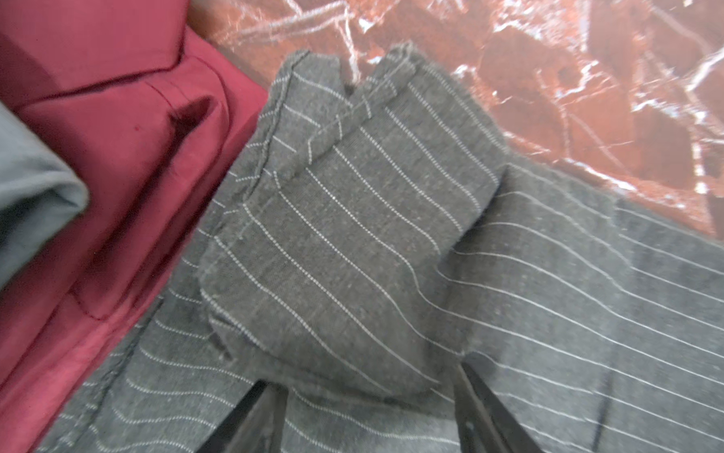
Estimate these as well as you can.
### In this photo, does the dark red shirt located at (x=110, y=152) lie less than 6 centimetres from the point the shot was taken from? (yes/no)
No

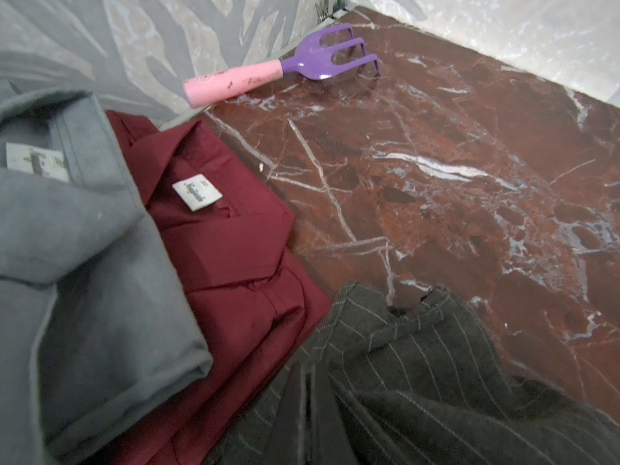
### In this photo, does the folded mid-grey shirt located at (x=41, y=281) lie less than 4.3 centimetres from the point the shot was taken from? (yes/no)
No

